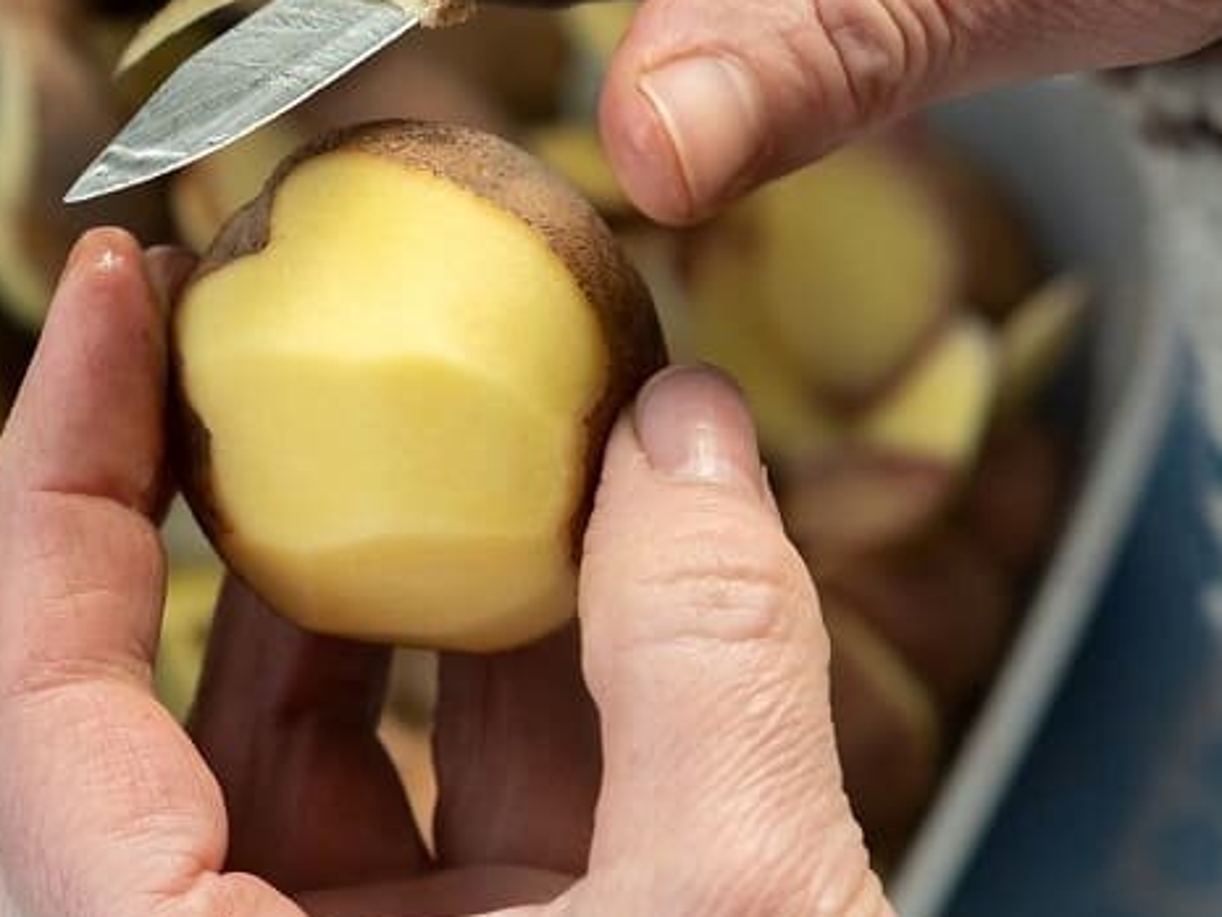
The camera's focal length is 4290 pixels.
the yellow potato flesh seen at 395,411 physical width ... 52 millimeters.
